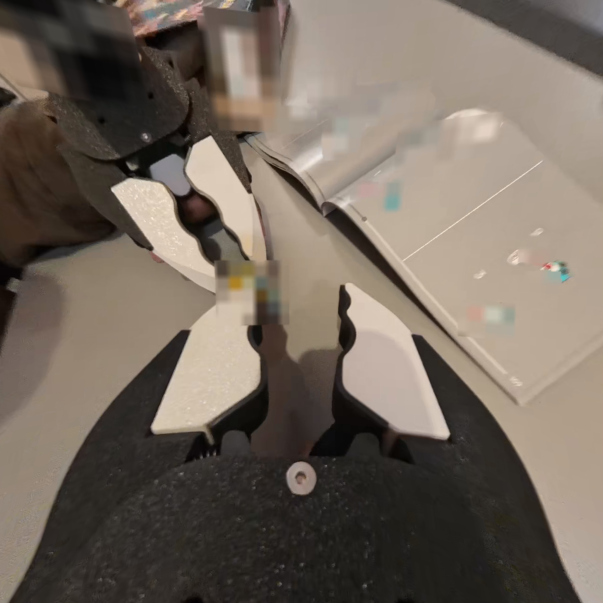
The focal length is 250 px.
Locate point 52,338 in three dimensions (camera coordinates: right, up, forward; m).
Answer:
(-0.220, -0.033, 0.224)

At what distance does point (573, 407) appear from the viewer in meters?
0.124

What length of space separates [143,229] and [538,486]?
243 millimetres

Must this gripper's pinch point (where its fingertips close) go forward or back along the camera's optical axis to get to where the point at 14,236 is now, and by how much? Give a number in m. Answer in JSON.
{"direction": "forward", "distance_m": 0.101}

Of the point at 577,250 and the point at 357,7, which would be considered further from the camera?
the point at 357,7

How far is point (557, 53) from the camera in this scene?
0.228 metres

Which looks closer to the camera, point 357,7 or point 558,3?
point 558,3

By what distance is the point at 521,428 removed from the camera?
0.411 feet

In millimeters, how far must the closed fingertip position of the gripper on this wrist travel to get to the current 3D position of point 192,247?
74

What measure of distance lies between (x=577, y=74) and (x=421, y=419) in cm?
33.3

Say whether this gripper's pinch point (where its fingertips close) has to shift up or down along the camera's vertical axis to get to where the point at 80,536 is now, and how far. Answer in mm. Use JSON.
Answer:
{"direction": "down", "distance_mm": 50}

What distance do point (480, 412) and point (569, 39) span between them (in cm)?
37.3

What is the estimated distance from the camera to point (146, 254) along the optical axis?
0.798 ft

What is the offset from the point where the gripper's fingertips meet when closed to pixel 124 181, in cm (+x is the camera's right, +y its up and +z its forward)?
(-10.4, 6.2, 0.4)

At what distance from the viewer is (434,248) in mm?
159

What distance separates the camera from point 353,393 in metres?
0.071

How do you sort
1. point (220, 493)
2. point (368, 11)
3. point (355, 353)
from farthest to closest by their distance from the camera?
1. point (368, 11)
2. point (355, 353)
3. point (220, 493)

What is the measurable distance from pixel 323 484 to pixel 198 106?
198mm

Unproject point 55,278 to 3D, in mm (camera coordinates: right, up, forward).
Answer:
(-252, 24, 259)

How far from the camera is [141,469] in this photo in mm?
54

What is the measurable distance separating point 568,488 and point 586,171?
0.199 meters

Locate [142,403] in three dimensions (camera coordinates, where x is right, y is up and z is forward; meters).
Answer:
(-0.042, -0.027, 0.067)

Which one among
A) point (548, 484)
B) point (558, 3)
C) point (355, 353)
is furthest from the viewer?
point (558, 3)

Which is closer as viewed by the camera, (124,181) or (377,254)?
(124,181)

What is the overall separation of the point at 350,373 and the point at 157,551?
0.183 feet

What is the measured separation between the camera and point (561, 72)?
0.713ft

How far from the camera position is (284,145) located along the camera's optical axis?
247 millimetres
